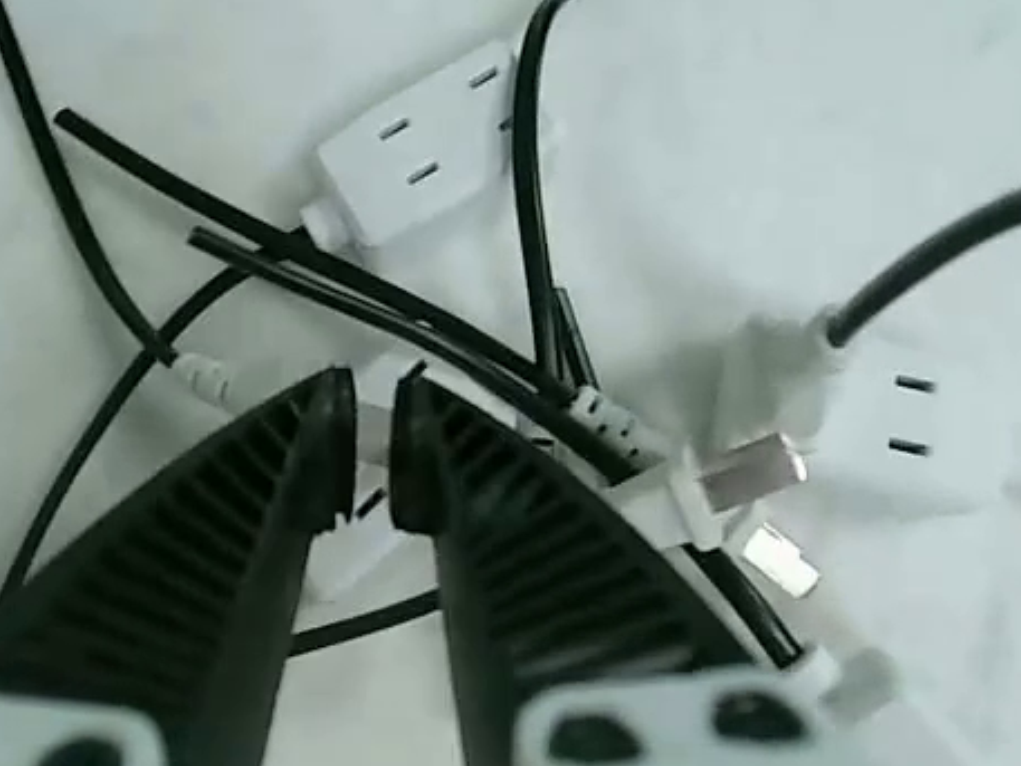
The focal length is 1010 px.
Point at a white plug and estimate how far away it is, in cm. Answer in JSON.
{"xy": [430, 150], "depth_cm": 20.9}
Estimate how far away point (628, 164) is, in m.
0.228
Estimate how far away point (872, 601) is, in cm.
19.2
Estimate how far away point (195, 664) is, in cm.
8.4
